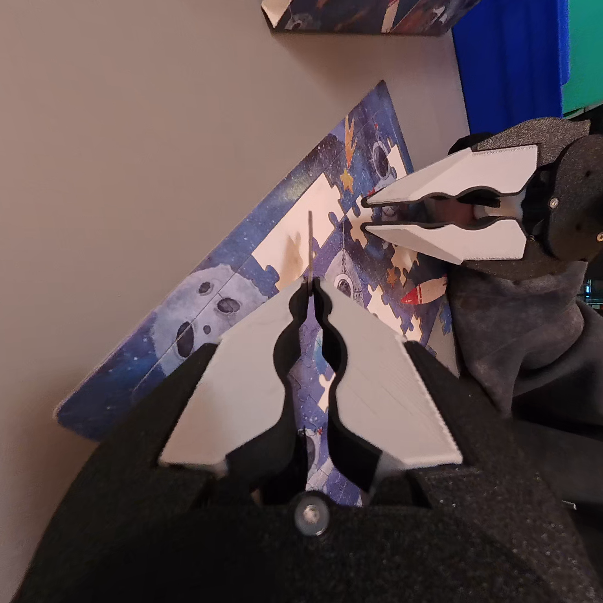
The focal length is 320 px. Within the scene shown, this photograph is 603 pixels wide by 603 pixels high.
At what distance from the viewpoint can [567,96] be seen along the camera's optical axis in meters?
1.084

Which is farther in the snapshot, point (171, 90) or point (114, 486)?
point (171, 90)

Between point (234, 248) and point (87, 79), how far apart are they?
74mm

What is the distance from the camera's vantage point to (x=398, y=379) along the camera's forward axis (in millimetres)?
81

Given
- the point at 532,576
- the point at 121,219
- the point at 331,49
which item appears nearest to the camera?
the point at 532,576

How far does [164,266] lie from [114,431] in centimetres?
7.1

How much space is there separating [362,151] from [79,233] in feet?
0.632

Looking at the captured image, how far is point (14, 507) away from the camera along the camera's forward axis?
0.092m

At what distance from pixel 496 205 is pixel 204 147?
182 mm

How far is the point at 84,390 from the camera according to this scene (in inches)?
4.16

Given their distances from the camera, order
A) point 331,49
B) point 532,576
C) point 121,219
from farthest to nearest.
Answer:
point 331,49 → point 121,219 → point 532,576

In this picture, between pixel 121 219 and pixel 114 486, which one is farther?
pixel 121 219

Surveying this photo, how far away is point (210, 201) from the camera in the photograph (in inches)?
5.58

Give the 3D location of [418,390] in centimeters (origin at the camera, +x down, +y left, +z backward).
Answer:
(2.3, -3.0, -7.8)

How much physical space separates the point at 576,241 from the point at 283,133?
19.0 cm

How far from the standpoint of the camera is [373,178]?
24.3 cm

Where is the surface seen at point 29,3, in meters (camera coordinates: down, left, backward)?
(-0.087, 0.080, -0.100)

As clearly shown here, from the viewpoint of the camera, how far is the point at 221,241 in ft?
0.475

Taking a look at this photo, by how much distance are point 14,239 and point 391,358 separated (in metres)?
0.113

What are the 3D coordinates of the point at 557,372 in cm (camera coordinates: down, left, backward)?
(10.0, -36.0, -42.4)

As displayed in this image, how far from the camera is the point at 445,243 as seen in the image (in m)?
0.186

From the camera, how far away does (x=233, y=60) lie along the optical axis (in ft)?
0.501
